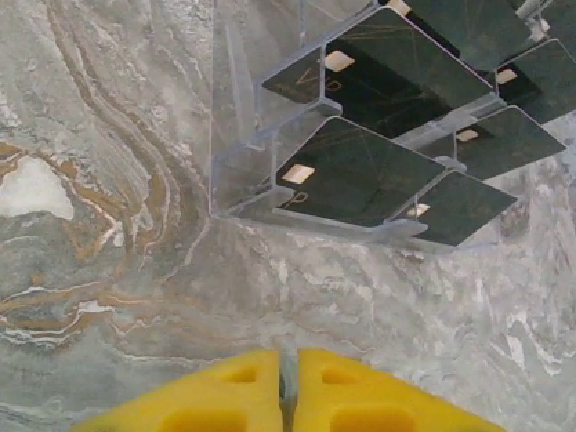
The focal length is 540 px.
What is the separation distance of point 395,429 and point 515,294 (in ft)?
1.270

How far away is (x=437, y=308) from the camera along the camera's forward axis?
1.050ft

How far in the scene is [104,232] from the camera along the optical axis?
165 millimetres

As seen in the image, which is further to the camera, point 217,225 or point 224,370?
point 217,225

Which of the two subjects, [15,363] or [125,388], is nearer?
[15,363]

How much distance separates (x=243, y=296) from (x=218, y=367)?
0.401 ft

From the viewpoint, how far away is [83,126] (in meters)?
0.164

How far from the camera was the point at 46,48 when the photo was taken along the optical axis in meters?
0.157

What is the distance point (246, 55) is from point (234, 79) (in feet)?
0.051

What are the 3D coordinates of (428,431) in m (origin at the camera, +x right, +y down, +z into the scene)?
(0.017, 0.025, 0.066)

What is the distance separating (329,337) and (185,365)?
0.259 ft

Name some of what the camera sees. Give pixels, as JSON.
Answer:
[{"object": "clear rack", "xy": [243, 119]}]

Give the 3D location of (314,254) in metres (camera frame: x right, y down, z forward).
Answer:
(0.011, 0.017, 0.241)

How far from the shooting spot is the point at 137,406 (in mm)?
71

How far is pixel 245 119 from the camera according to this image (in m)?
0.220

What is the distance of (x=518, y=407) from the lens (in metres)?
0.390

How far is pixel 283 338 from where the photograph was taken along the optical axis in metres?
0.219

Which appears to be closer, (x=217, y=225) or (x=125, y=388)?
(x=125, y=388)
